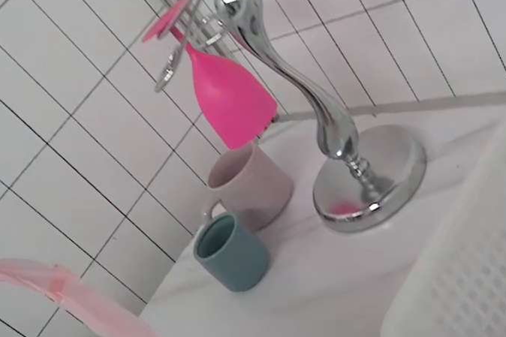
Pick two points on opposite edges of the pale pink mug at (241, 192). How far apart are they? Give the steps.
Actual size ≈ 11.7 cm
Edges: (214, 164), (269, 221)
Size in the image = √((269 - 214)² + (221 - 164)²) = 79 px
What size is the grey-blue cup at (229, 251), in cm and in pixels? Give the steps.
Actual size ≈ 9.9 cm
Edges: (204, 227), (260, 279)
Size in the image = √((260 - 204)² + (279 - 227)²) = 76 px
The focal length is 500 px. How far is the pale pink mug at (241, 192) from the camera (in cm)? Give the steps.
Depth = focal length · actual size / size in the image = 500 · 11.7 / 79 = 74.1 cm
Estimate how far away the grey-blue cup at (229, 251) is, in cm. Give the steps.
Depth = focal length · actual size / size in the image = 500 · 9.9 / 76 = 65.1 cm
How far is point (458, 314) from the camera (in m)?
0.37
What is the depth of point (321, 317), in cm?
54.4
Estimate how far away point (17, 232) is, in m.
0.73
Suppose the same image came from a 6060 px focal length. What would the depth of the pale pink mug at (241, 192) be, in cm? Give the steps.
Depth = focal length · actual size / size in the image = 6060 · 11.7 / 79 = 897.5 cm
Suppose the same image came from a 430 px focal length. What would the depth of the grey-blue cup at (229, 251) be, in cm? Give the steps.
Depth = focal length · actual size / size in the image = 430 · 9.9 / 76 = 56.0 cm
